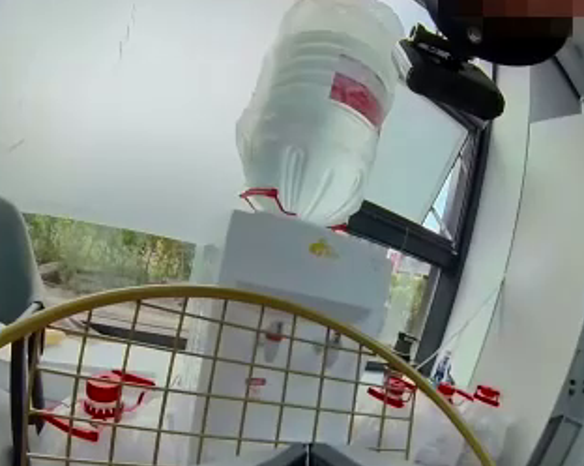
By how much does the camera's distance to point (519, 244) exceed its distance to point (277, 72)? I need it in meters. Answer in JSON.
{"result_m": 0.599}

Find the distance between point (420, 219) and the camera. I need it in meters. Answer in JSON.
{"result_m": 1.419}

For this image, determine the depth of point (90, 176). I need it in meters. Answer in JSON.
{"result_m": 0.906}

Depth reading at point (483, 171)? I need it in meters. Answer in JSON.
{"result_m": 1.396}

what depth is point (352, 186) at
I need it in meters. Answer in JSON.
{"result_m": 0.501}

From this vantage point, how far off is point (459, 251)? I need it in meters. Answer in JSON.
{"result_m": 1.352}

